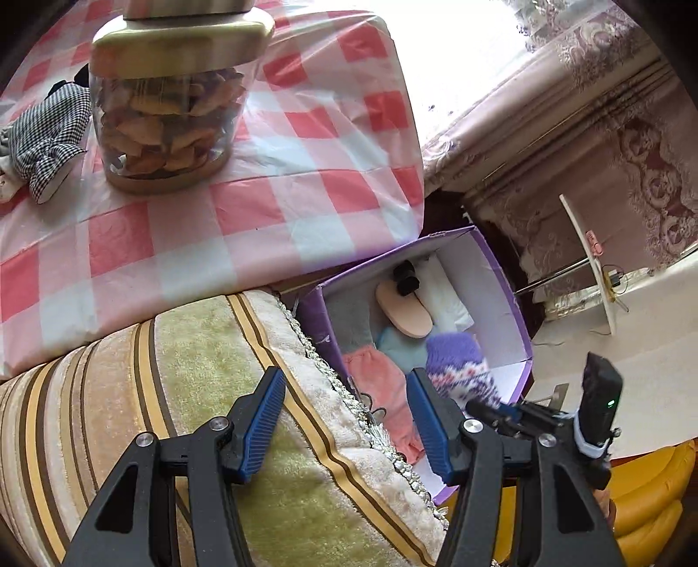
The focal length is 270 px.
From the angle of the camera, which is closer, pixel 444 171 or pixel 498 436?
pixel 498 436

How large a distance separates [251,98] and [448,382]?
0.402 m

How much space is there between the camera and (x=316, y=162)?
0.260 m

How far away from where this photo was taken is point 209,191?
195 millimetres

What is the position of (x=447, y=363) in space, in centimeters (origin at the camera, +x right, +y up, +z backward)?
(10.9, -6.6, -26.3)

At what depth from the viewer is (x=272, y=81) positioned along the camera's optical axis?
0.273 meters

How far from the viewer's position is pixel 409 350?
0.347 m

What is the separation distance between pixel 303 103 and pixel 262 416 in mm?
358

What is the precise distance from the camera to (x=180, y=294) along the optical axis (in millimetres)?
164

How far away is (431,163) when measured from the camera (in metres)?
1.026

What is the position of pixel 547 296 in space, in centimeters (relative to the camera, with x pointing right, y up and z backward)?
(139.1, 2.8, -146.5)

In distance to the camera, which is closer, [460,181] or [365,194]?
[365,194]

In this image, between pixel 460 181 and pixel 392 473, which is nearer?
pixel 392 473

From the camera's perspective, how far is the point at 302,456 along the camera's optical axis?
0.104 metres

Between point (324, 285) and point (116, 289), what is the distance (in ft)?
0.526

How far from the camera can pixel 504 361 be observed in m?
0.407

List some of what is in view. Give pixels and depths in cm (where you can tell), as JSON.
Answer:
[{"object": "glass jar", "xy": [170, 109]}, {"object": "pink checked tablecloth", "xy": [306, 175], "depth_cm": 24.8}, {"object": "black-and-white checked cloth", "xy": [48, 135]}, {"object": "striped velvet cushion", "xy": [183, 384], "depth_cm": 10.7}, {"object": "box", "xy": [506, 279]}]

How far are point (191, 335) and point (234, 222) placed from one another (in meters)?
0.106
